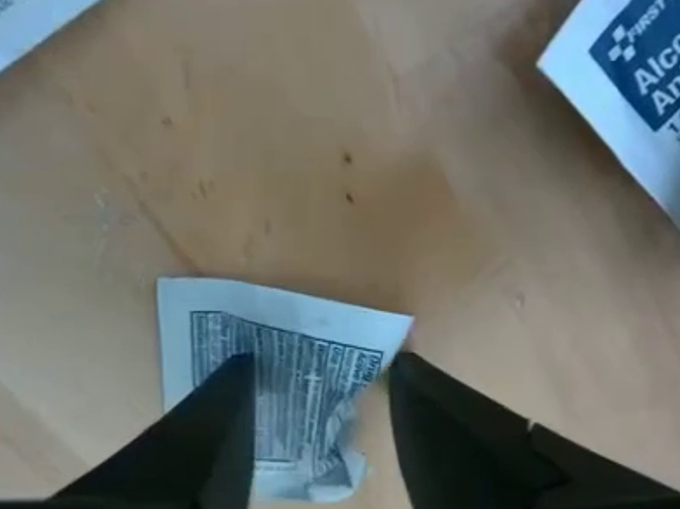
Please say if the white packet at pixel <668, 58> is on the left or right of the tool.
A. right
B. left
A
